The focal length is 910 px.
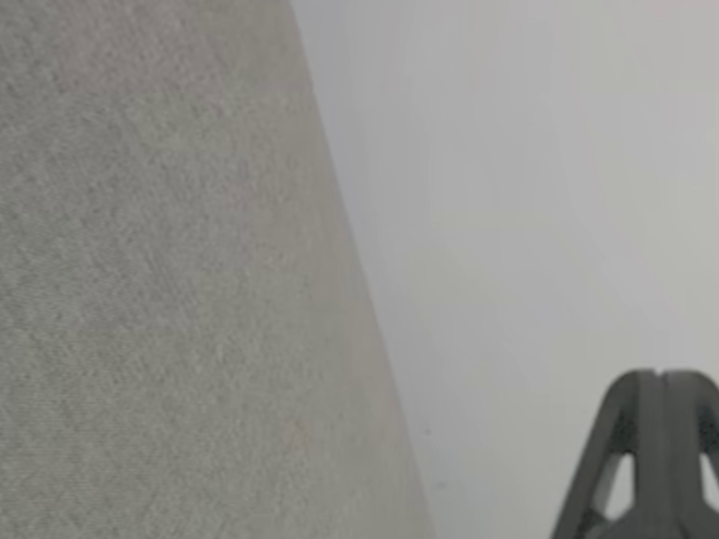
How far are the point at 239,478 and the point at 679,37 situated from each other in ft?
1.196

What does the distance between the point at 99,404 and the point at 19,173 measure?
2.45 inches

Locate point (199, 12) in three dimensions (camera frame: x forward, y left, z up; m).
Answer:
(0.324, 0.049, 0.084)

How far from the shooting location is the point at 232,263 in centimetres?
33.3

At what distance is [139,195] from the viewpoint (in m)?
0.285

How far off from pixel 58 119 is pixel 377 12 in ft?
1.218

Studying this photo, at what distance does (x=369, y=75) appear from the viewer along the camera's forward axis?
627 millimetres

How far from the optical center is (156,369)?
0.287 metres

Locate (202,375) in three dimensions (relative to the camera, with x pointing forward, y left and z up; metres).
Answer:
(0.310, 0.045, -0.032)

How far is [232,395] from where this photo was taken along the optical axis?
328mm

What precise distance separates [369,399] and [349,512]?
60 millimetres

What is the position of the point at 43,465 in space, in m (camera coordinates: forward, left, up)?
(0.243, 0.070, -0.045)

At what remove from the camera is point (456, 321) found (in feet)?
2.412

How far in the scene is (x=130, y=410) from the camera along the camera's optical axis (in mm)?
275

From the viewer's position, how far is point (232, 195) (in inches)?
13.24

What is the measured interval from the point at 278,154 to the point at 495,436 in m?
0.491

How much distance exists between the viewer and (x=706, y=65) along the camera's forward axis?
52.7 cm
